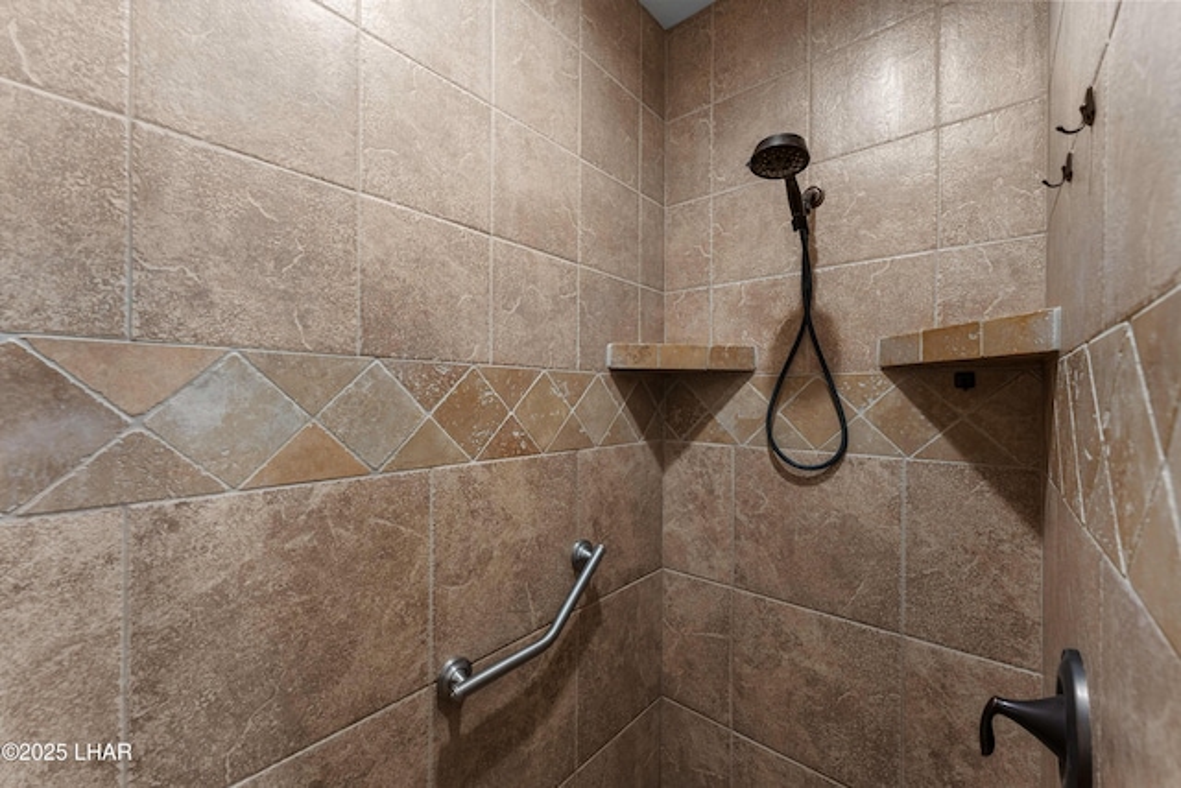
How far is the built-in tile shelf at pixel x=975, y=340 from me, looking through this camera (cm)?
87.4 cm.
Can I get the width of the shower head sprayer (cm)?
10.3 cm.
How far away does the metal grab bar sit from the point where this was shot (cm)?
96.0 cm.
